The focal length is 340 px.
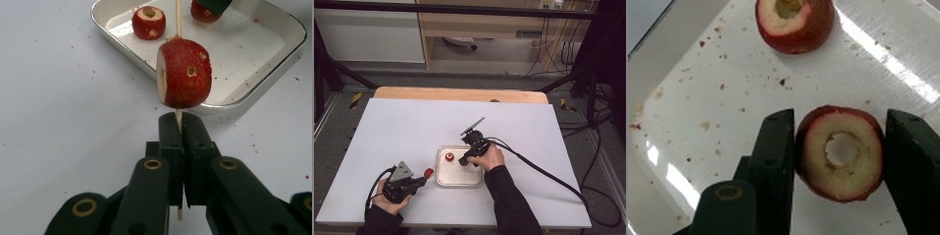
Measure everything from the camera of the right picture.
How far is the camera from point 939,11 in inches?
4.66

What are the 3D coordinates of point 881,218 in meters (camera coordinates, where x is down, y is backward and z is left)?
(0.037, -0.120, -0.036)

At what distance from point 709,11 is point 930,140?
0.11 m

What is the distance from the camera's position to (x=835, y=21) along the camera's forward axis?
132mm

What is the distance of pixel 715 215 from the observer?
62 millimetres

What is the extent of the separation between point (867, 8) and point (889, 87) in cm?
3.2

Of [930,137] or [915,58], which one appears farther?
[915,58]

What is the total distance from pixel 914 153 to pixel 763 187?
0.115 feet

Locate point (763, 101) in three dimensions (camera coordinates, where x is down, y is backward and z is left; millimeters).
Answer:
(-6, -140, 8)

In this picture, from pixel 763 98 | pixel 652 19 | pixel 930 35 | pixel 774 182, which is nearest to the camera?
pixel 774 182

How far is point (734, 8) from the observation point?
0.15 metres

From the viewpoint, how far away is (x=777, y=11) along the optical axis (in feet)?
0.40

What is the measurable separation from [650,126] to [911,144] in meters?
0.12

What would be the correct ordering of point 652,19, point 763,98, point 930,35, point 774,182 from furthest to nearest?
point 652,19 → point 763,98 → point 930,35 → point 774,182

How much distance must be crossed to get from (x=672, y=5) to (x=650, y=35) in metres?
0.01

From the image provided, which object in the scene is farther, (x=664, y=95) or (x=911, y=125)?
(x=664, y=95)

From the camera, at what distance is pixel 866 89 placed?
0.13m

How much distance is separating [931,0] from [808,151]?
3.00 inches

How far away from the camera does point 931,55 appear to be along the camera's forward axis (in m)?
0.12

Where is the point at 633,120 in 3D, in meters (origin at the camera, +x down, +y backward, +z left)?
(0.001, -0.162, 0.069)

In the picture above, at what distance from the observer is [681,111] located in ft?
0.51

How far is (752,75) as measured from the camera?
143 millimetres

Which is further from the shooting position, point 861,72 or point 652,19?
point 652,19
